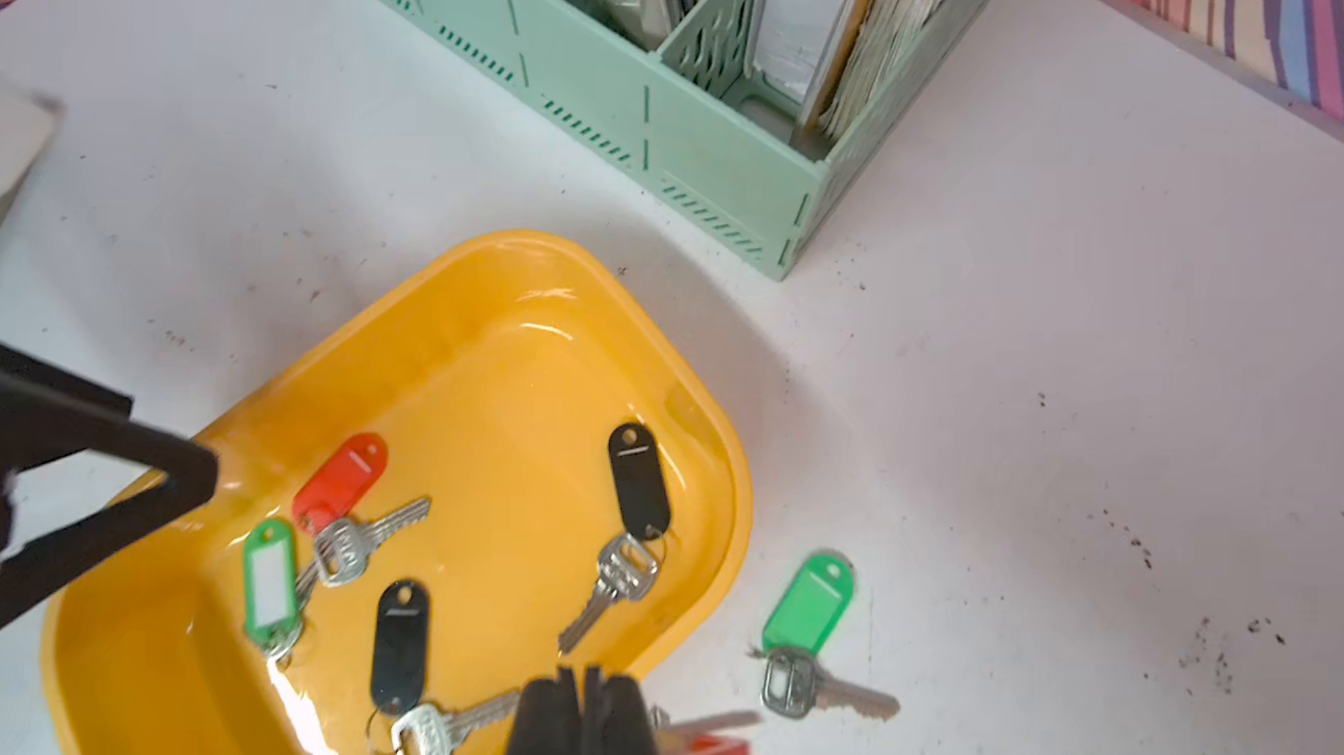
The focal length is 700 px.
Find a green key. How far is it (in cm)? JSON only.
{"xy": [812, 605], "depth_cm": 29.0}
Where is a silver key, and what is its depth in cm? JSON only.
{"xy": [625, 563], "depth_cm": 30.2}
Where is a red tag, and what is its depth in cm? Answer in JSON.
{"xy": [354, 467], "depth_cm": 32.2}
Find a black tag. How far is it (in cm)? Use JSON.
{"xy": [632, 446], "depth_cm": 31.6}
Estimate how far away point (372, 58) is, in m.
0.411
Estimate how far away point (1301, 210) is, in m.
0.338
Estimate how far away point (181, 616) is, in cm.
30.5
